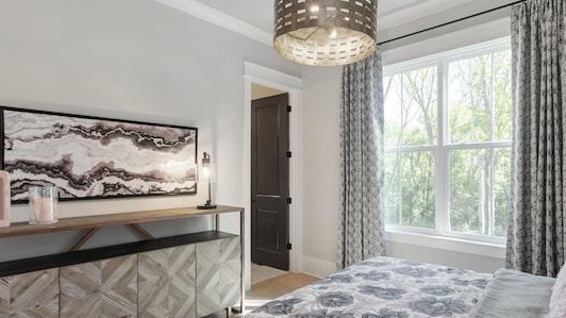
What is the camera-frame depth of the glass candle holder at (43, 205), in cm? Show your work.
Edge pixels: (43, 186), (43, 224)
Real size across the line of sight ≈ 24.5 cm
Apparent size = 224 − 186 = 38 px
Focal length ≈ 340 px
Depth = focal length × real size / apparent size = 340 × 24.5 / 38 = 219.2 cm
